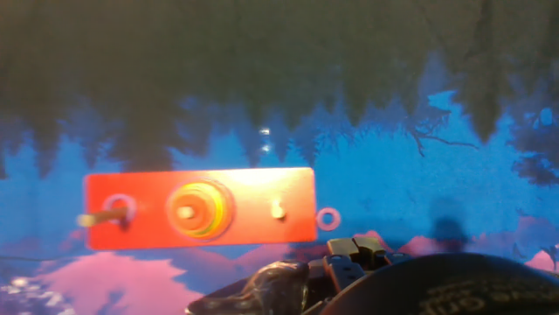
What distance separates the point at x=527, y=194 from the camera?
32.9 cm
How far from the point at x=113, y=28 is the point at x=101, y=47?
1.8 cm
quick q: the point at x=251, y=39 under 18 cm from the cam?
no
